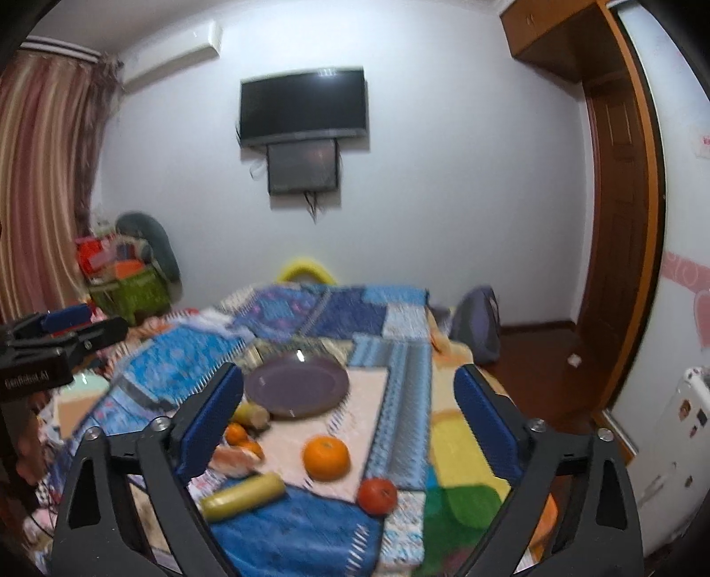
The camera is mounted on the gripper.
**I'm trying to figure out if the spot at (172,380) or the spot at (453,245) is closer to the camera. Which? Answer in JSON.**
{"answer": "spot at (172,380)"}

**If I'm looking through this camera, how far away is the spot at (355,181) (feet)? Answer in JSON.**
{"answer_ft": 4.7}

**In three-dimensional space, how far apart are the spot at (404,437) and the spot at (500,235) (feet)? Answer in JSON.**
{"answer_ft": 5.1}

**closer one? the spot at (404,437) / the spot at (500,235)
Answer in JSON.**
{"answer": "spot at (404,437)"}

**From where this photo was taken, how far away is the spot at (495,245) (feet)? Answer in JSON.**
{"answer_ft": 5.0}

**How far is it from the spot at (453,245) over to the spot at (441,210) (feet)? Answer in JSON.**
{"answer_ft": 0.7}

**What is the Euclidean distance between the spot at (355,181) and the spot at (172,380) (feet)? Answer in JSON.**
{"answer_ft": 4.4}

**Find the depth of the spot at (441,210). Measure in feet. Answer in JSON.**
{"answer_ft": 4.8}

